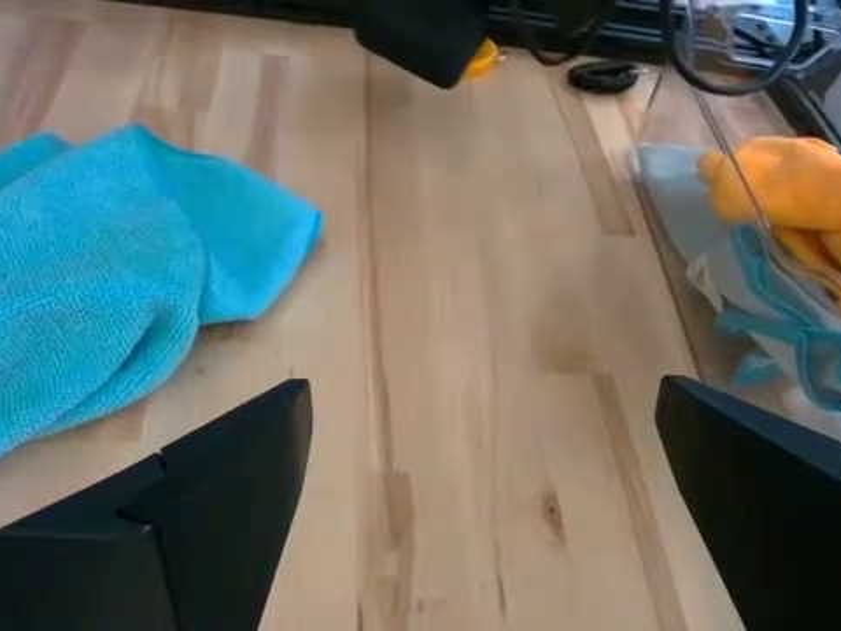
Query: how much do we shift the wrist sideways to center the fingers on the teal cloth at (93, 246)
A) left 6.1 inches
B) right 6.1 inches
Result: A
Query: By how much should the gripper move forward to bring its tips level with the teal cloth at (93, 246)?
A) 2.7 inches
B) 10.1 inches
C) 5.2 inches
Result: C
